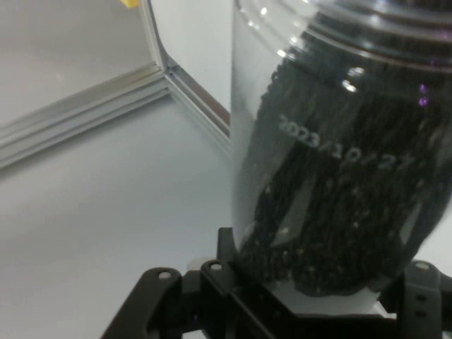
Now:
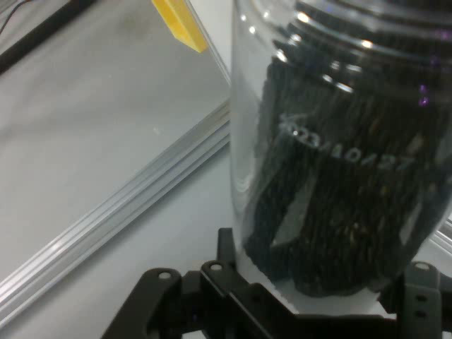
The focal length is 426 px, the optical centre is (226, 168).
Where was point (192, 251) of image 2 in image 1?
[75, 206]
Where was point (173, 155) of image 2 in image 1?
[75, 105]
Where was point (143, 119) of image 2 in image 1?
[48, 61]
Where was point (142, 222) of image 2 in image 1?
[24, 166]
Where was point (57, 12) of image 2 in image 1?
out of view
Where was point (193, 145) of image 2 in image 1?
[100, 100]
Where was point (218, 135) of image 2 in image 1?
[128, 97]
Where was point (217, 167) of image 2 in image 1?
[120, 129]
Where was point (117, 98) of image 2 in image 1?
[23, 32]
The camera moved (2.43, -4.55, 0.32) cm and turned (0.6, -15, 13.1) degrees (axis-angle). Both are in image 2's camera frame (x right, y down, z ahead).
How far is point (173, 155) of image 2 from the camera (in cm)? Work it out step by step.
Match in image 1: (75, 105)
Lens distortion: small
Corrected for the turn = (75, 105) rotated by (-0.6, 15, -13.1) degrees = (183, 135)
Shift in y = 135 - 155 = -20 px
Pixels from centre = 135 - 168 = -33 px
Depth = (focal length × move down - pixels from centre × move ahead) / shift = (426 × (-4.55) - (-33) × 0.32) / (-20) = (-1938.3 - (-10.56)) / (-20) = -1927.74 / (-20) = 96.4 cm
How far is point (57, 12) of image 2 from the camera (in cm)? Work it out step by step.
Match in image 1: out of view, so can't triangulate
Estimated depth ≈ 141.8 cm
